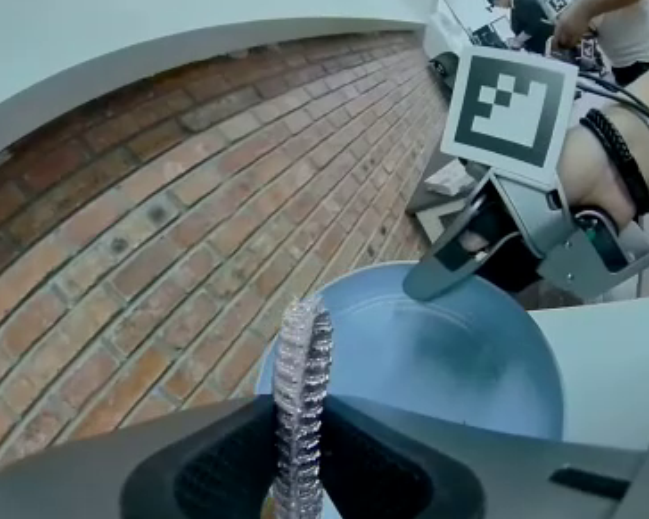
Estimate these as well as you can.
Question: Is the surface at (x=179, y=140) nearer than 0.29 m to the camera or not? True or false?
Answer: False

Question: Is the surface at (x=273, y=441) nearer than 0.05 m to the camera or not? True or false?
Answer: False

Question: Is the surface at (x=286, y=264) nearer than 0.26 m to the camera or not? True or false?
Answer: False

Question: Is the surface at (x=410, y=232) nearer than 0.6 m to the camera or not? True or false?
Answer: False

